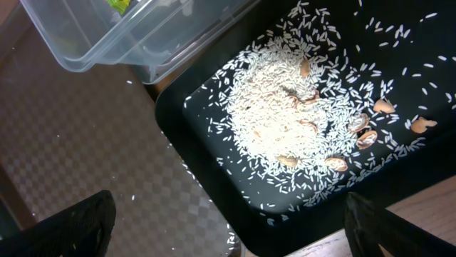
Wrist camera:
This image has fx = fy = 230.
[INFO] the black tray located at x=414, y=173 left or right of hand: right
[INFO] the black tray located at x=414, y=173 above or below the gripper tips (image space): above
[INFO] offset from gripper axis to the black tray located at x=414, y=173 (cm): 15 to the right, 4 down
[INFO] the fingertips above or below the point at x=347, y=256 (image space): above
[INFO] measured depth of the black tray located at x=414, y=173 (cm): 18
